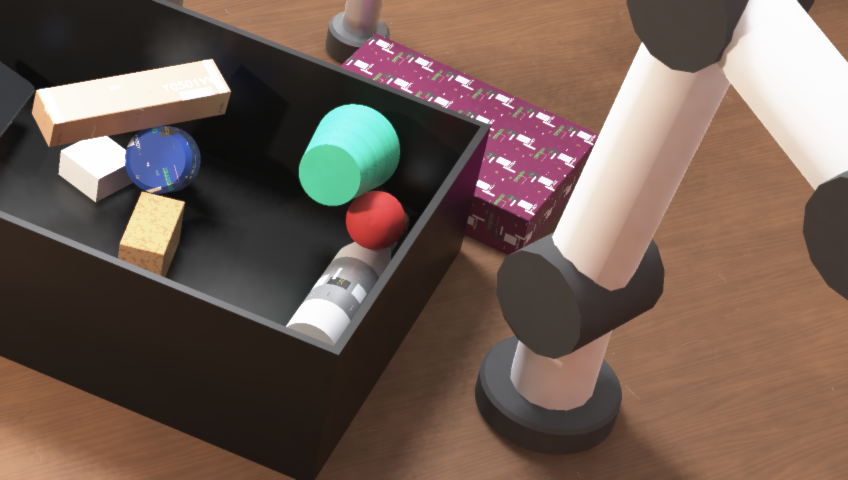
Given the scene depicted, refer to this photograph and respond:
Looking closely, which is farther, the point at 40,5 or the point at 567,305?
the point at 40,5

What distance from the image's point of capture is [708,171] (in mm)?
2729

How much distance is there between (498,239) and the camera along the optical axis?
8.351 feet

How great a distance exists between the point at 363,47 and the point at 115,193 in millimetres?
358

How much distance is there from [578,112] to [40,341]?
77.9 cm

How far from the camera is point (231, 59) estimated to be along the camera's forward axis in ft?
8.21

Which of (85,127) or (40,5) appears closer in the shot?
(85,127)

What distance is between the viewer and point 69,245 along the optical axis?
218.3cm

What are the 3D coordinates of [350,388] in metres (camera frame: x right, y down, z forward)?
(-0.069, 0.140, 2.247)

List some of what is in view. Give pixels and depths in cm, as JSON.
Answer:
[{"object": "box", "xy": [152, 233], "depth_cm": 238.7}, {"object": "block", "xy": [95, 167], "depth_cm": 248.7}]

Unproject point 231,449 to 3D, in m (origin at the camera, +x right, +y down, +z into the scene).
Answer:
(-0.182, 0.198, 2.255)

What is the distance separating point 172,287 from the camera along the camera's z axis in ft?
7.10

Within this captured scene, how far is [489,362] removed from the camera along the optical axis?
2365 millimetres

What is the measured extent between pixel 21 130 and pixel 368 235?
42.9cm

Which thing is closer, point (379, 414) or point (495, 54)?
point (379, 414)

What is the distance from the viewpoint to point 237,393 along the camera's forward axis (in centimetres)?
221.0

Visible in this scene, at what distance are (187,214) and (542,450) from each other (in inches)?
18.39

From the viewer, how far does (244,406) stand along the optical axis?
221.6cm
